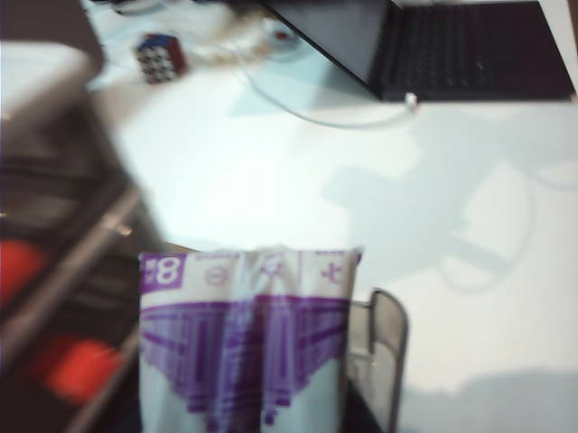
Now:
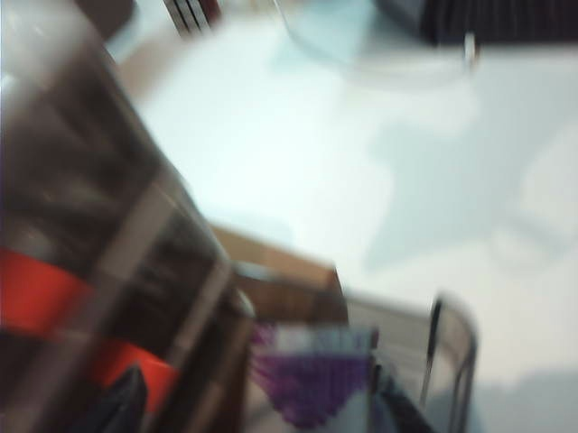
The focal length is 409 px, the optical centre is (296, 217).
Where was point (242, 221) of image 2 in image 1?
[205, 250]
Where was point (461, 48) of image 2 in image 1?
[405, 103]
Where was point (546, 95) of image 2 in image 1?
[477, 144]
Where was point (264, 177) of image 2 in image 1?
[227, 210]
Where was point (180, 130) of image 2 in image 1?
[145, 166]
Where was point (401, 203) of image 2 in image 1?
[354, 233]
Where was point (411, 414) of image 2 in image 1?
on the gripper
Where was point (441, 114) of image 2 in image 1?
[388, 157]
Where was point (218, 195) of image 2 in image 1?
[181, 226]
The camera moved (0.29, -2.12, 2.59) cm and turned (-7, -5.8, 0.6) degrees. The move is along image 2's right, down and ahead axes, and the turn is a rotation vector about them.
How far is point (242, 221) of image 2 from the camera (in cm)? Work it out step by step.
In image 1: (205, 250)
Lens distortion: small
With the camera's turn undone = (205, 250) rotated by (7, 5.8, -0.6) degrees = (248, 200)
Parallax in y = 200 - 221 = -21 px
Pixels from centre = 200 - 217 = -17 px
Depth = (focal length * move down - pixels from centre * move ahead) / parallax = (409 * (-2.12) - (-17) * 2.59) / (-21) = (-867.08 - (-44.03)) / (-21) = -823.05 / (-21) = 39.2 cm
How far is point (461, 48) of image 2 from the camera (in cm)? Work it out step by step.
In image 1: (405, 103)
Lens distortion: small
With the camera's turn undone = (405, 103) rotated by (7, 5.8, -0.6) degrees = (455, 40)
Parallax in y = 40 - 48 = -8 px, too small to triangulate
Estimated depth: about 50.0 cm
